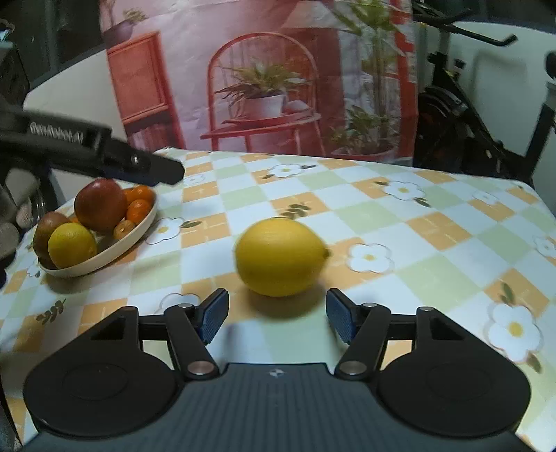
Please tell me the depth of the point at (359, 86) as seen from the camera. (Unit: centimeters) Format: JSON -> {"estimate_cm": 89.8}
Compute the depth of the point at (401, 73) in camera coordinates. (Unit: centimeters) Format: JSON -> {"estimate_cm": 88.6}
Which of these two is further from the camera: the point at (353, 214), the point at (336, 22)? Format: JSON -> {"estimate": "point at (336, 22)"}
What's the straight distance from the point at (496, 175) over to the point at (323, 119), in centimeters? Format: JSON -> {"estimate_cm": 73.1}
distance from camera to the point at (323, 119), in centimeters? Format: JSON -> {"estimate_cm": 94.6}
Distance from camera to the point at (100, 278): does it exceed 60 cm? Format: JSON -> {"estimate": false}
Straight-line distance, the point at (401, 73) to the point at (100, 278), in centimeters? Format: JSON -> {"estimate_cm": 122.5}
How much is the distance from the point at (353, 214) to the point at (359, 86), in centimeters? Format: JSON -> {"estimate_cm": 87.8}
